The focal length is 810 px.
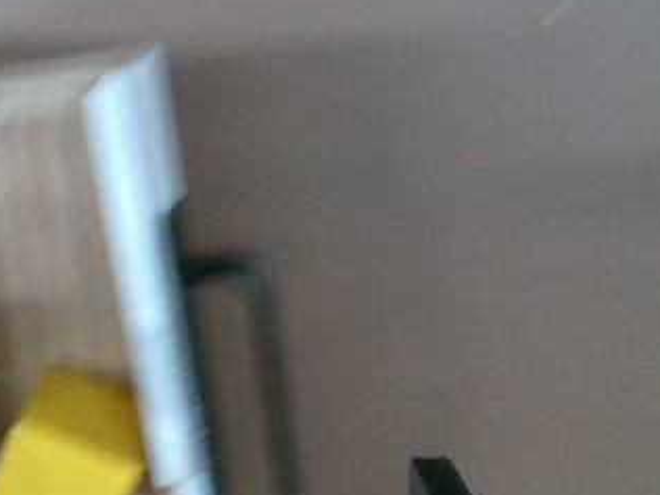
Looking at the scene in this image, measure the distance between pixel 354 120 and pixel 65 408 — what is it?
210mm

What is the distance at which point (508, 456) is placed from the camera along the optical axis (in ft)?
1.667

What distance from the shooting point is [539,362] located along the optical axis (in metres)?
0.488

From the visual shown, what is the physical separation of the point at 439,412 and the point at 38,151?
0.286 m

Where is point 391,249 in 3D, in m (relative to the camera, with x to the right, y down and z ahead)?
(0.033, 0.000, 0.464)

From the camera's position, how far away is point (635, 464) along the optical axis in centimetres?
51.0

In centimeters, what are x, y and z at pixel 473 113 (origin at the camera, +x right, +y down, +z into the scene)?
(7.5, -7.2, 43.8)

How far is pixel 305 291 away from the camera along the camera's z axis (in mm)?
471

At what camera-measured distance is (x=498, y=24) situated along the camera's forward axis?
0.422 meters

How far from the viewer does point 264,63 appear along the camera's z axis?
427 mm

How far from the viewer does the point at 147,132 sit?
292 mm

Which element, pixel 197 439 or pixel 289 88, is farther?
pixel 289 88

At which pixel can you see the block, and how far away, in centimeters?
(61, 470), 33.5 centimeters

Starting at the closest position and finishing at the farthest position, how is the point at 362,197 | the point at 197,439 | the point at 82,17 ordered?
the point at 197,439
the point at 82,17
the point at 362,197

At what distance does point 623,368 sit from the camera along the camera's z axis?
48.9cm

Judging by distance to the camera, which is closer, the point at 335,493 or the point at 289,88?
the point at 289,88

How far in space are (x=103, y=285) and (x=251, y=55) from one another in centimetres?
15.3

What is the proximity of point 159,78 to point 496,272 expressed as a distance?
0.215 m

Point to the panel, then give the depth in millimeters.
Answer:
[140,220], 262 millimeters
